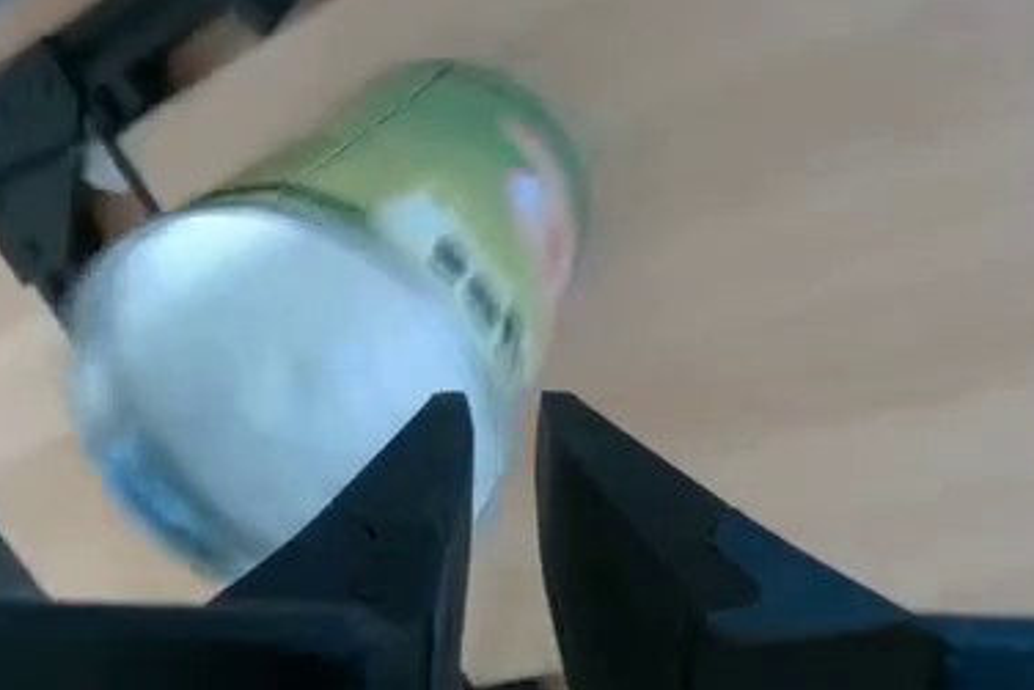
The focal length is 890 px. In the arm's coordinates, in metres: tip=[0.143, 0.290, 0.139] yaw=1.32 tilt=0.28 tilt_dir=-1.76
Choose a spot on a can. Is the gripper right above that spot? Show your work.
Can: pixel (345, 290)
Spot straight below the gripper: (584, 214)
Gap right in the image: about -0.026 m
Gap up in the image: about 0.010 m, ignoring height (the point only appears below the landing spot because of the viewpoint)
Image right, in the arm's axes = (cos(yaw), sin(yaw)) = (cos(1.32), sin(1.32)) = (0.248, 0.969)
Image up, in the arm's axes = (-sin(yaw), cos(yaw)) = (-0.969, 0.248)
Move = gap right * image right + gap up * image up = -0.026 * (0.248, 0.969) + 0.010 * (-0.969, 0.248) = (-0.016, -0.023) m
Goal = tip + move = (0.143, 0.290) + (-0.016, -0.023) = (0.127, 0.267) m
Distance to move = sqrt((-0.016)^2 + (-0.023)^2) = 0.028 m
Lined up (within 0.02 m)? 0.028 >= 0.02, so no
